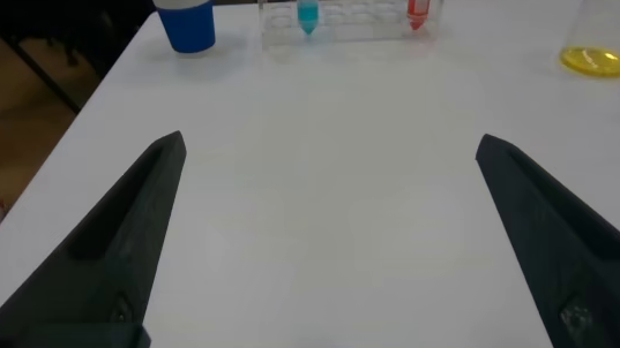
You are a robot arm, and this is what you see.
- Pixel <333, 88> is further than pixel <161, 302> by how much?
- 17.8 cm
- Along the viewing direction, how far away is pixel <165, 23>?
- 45.4 cm
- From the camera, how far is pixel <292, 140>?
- 35.9 cm
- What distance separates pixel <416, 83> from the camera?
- 42.6 cm
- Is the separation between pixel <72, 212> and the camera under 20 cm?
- No
